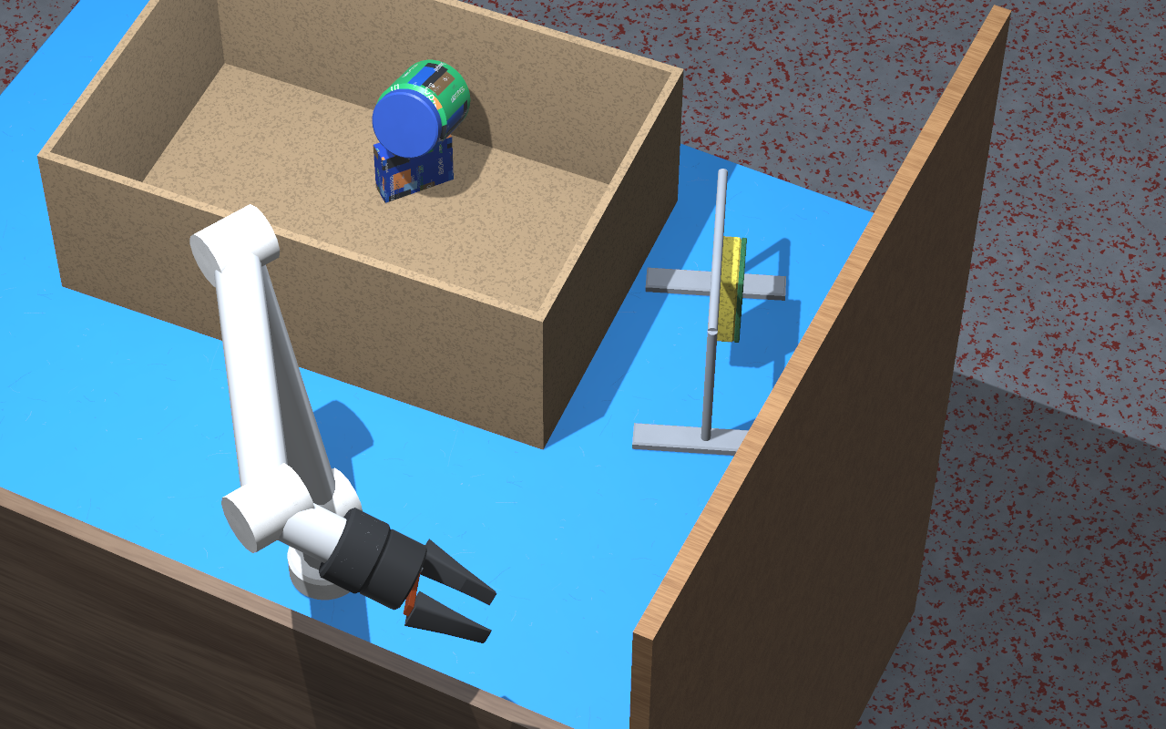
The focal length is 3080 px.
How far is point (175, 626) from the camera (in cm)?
317.9
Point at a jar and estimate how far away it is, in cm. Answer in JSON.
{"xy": [421, 108], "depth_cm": 345.5}
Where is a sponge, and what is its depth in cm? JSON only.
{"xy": [731, 289], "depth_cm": 332.4}
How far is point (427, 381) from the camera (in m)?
3.372
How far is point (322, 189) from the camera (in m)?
3.616
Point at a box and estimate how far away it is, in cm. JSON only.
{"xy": [412, 171], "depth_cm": 358.3}
